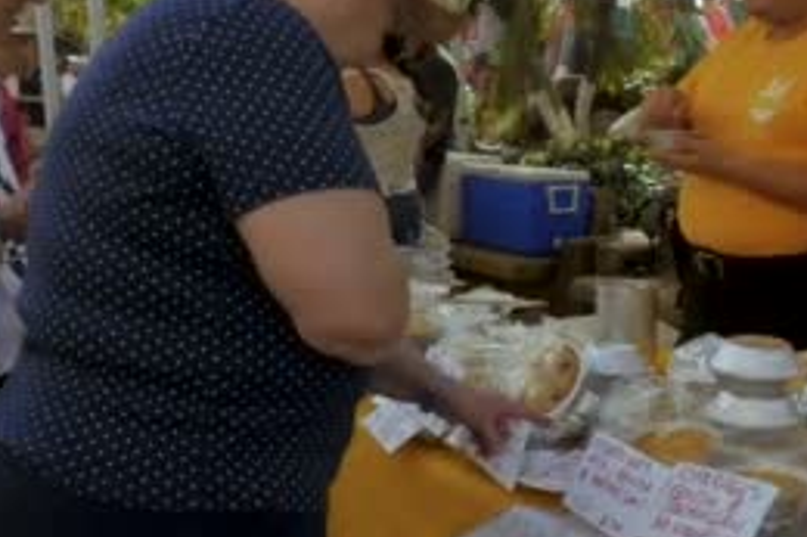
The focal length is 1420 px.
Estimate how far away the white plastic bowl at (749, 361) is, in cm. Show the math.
Endpoints: (710, 358), (799, 370)
Real span ≈ 11.0 cm
Span in pixels = √((799 - 710)² + (370 - 358)²) = 90 px
Depth = focal length · real span / span in pixels = 1420 · 11.0 / 90 = 173.6 cm
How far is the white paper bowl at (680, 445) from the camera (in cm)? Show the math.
Endpoints: (633, 441), (717, 444)
Real span ≈ 10.1 cm
Span in pixels = √((717 - 633)² + (444 - 441)²) = 84 px
Depth = focal length · real span / span in pixels = 1420 · 10.1 / 84 = 170.7 cm
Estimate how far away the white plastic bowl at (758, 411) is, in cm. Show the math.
Endpoints: (705, 409), (801, 419)
Real span ≈ 11.4 cm
Span in pixels = √((801 - 705)² + (419 - 409)²) = 97 px
Depth = focal length · real span / span in pixels = 1420 · 11.4 / 97 = 166.9 cm
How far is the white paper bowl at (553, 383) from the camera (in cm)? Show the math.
Endpoints: (567, 340), (541, 415)
Real span ≈ 11.0 cm
Span in pixels = √((567 - 541)² + (415 - 340)²) = 79 px
Depth = focal length · real span / span in pixels = 1420 · 11.0 / 79 = 197.7 cm
